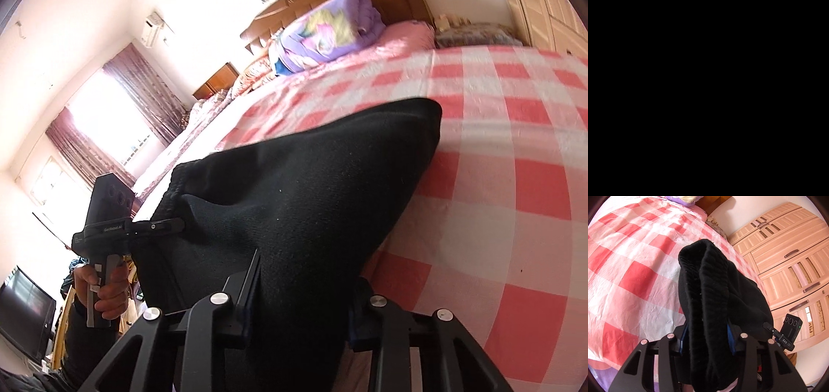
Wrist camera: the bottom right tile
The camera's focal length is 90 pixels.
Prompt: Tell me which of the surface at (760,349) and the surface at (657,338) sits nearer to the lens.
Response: The surface at (760,349).

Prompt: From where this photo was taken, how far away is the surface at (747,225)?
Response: 1216 mm.

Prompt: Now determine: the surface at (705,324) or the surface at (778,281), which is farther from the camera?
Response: The surface at (778,281).

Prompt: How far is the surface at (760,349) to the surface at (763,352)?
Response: 6 mm.

